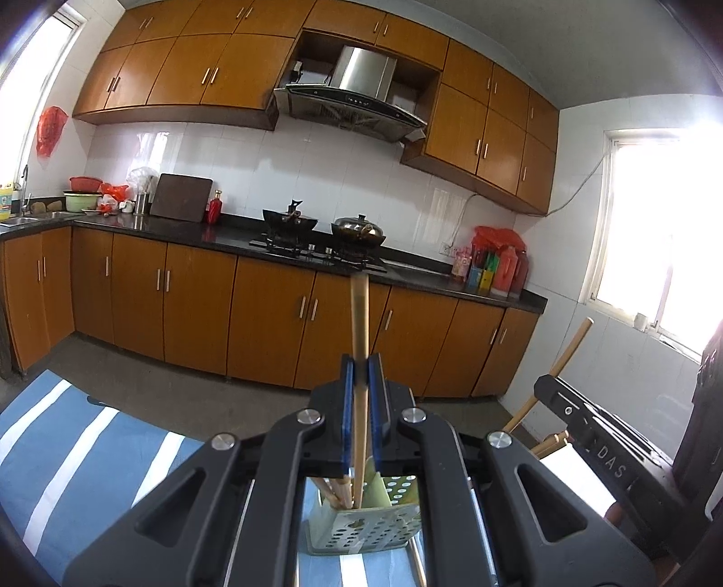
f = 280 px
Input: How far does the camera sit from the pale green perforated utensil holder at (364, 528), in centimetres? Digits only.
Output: 19.6
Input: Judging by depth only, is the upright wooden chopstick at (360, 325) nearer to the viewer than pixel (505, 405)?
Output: yes
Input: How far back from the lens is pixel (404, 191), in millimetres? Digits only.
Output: 1771
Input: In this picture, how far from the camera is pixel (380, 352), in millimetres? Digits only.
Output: 1445
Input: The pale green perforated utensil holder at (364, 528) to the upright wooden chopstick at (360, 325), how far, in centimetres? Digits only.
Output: 23.0
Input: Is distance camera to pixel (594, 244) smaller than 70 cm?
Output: no
